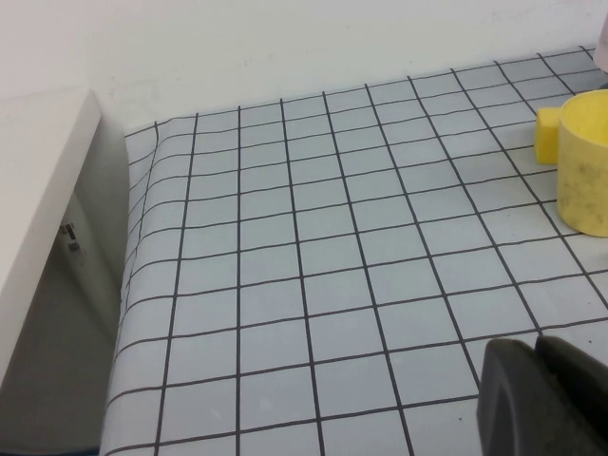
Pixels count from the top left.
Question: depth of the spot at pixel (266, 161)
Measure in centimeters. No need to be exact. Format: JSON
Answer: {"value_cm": 60}

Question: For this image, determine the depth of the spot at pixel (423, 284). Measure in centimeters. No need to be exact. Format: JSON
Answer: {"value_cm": 44}

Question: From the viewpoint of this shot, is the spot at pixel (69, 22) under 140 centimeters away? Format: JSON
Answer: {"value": true}

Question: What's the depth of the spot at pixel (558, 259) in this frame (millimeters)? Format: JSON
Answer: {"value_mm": 438}

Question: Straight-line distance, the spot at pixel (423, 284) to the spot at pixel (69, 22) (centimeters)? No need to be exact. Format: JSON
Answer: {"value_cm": 46}

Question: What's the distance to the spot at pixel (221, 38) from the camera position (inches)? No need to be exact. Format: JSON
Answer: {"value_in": 25}

